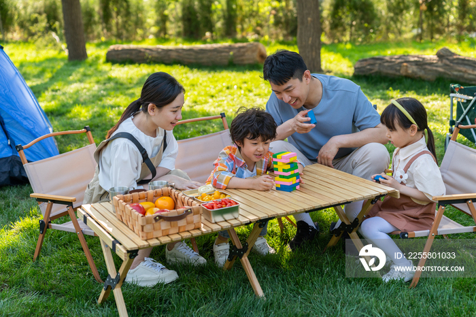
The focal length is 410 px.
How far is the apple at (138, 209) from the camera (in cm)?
215.4
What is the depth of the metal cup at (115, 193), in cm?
242.0
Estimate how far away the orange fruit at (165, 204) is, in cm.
227.3
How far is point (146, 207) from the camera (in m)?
2.229
